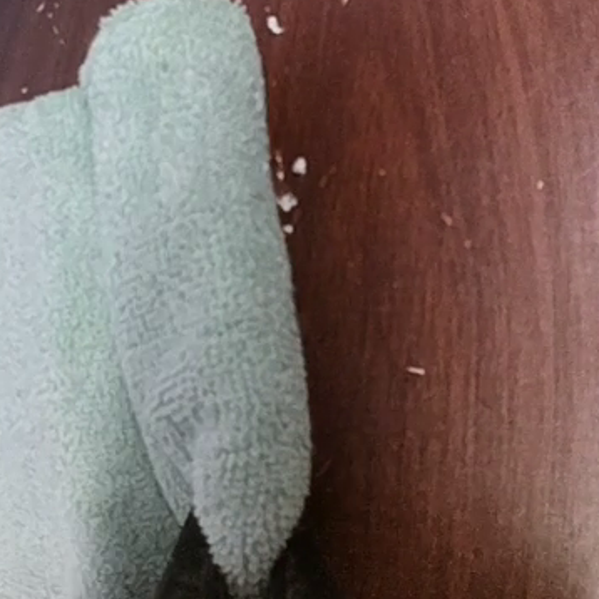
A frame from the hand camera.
To center on the towel located at (46, 358), the arm must translate left.
The towel located at (46, 358) has a depth from the camera of 4 inches.
Per the wrist feed, pointing the jaws at the towel located at (46, 358) needs a move up.
